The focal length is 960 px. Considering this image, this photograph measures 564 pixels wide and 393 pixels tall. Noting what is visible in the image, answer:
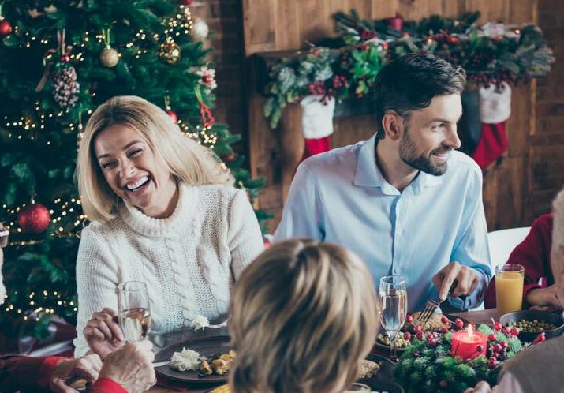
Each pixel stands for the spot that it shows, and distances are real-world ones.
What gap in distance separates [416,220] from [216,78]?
7.54ft

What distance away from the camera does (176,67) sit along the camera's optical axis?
12.7 ft

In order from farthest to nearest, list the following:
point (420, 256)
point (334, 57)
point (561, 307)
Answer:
point (334, 57) → point (420, 256) → point (561, 307)

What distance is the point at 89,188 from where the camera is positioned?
2.71 metres

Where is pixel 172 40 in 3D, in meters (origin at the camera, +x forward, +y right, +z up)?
(3.93, -0.44, 0.62)

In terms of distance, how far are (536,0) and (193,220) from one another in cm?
326

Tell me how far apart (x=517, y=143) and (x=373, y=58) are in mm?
1160

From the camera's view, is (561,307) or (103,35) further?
(103,35)

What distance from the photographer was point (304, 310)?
49.4 inches

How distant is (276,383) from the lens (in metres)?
1.27

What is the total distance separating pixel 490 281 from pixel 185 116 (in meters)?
1.66

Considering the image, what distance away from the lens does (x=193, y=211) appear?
9.11 feet

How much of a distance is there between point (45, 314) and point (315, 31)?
206 cm

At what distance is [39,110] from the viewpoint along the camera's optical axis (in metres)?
3.74

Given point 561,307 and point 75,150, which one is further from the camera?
point 75,150

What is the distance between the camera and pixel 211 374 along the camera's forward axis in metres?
2.12

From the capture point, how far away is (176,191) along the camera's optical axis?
2.79m

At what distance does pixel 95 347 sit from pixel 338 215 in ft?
3.44

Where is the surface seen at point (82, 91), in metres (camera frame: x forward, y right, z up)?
(3.69, -0.75, 0.39)

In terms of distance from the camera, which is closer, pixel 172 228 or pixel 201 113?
pixel 172 228

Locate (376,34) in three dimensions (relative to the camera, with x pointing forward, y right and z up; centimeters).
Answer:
(484, 48, 81)

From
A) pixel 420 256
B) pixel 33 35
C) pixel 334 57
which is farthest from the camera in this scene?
pixel 334 57

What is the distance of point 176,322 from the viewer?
269 cm
